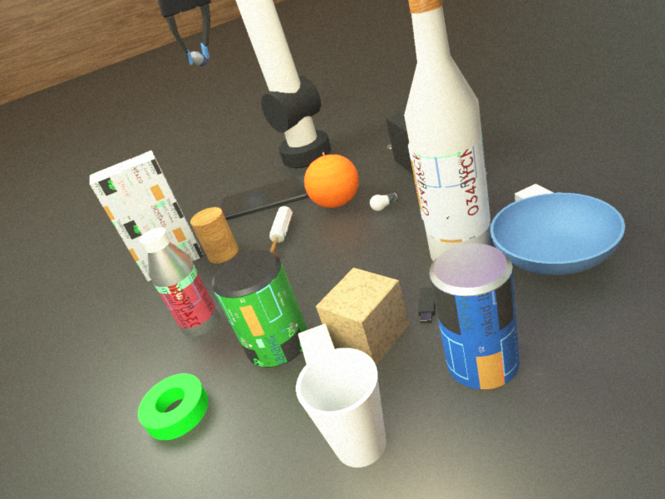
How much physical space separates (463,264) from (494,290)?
3.7 cm

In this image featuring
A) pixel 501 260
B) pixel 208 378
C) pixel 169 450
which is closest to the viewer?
pixel 501 260

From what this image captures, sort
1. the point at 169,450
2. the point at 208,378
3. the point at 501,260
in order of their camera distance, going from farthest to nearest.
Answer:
the point at 208,378 → the point at 169,450 → the point at 501,260

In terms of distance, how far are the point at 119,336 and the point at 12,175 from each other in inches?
39.23

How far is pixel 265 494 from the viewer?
0.432 metres

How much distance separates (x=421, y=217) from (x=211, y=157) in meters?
0.585

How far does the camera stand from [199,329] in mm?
623

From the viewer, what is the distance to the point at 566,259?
0.563 meters

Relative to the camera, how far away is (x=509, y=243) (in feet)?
1.961

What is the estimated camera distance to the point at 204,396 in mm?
529

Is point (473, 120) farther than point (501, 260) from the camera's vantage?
Yes

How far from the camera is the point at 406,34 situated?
1535 millimetres

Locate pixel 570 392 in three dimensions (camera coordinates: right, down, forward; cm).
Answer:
(20.4, 12.3, 43.5)

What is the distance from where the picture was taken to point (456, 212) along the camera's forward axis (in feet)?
1.823

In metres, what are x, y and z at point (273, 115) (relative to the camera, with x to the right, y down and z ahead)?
(-0.107, -0.242, 0.914)

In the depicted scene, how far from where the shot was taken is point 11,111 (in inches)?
86.36

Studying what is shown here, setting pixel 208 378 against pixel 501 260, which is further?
pixel 208 378

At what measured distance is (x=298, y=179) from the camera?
0.896 metres

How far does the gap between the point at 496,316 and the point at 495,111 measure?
63.2 centimetres

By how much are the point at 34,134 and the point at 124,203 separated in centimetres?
131.5

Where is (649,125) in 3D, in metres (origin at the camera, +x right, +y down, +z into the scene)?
(0.471, -0.184, 0.754)

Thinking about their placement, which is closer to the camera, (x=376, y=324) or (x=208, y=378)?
(x=376, y=324)

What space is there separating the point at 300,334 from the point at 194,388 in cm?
12.7
